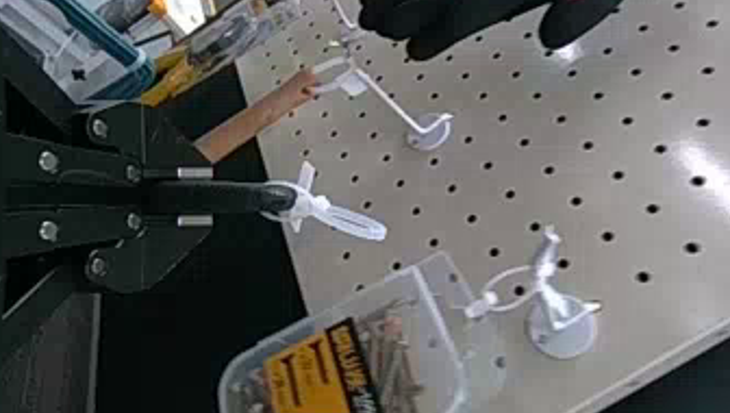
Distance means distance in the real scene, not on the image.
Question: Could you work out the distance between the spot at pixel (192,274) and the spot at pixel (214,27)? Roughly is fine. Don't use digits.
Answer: twenty-three centimetres

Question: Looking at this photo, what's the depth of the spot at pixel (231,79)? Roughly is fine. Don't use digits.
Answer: fifty-nine centimetres

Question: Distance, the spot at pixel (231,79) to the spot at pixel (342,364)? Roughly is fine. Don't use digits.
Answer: forty-eight centimetres

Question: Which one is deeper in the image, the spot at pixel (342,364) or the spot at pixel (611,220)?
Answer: the spot at pixel (611,220)

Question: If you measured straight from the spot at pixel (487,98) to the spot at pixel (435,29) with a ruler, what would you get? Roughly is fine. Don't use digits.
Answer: eleven centimetres

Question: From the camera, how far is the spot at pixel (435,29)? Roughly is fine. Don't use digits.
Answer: twenty-five centimetres

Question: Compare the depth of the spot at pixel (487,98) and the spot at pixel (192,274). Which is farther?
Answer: the spot at pixel (192,274)

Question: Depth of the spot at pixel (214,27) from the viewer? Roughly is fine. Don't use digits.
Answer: forty-three centimetres

